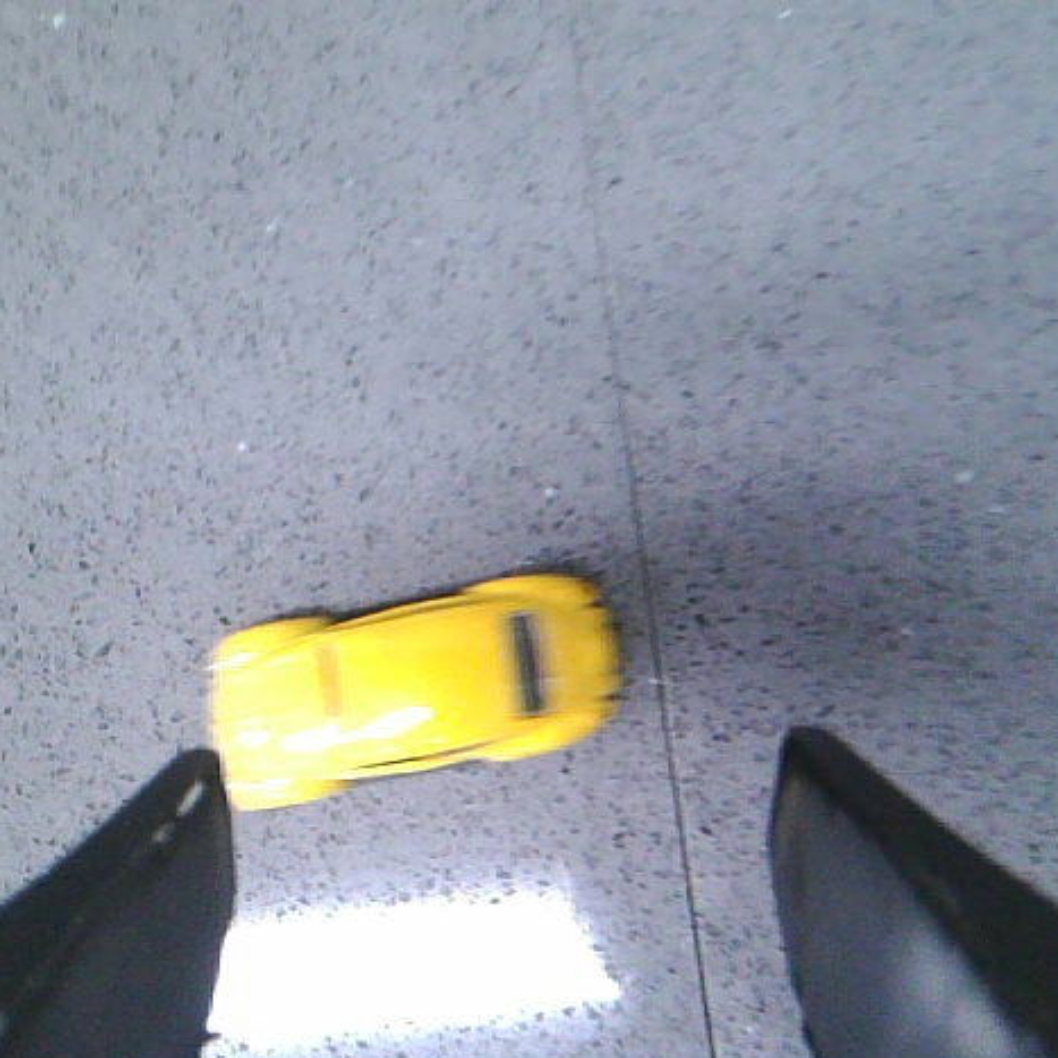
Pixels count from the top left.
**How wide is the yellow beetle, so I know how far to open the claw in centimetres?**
Approx. 4.1 centimetres.

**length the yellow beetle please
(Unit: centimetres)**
Approx. 10.6 centimetres.

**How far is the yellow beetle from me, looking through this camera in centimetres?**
Approx. 27.6 centimetres.

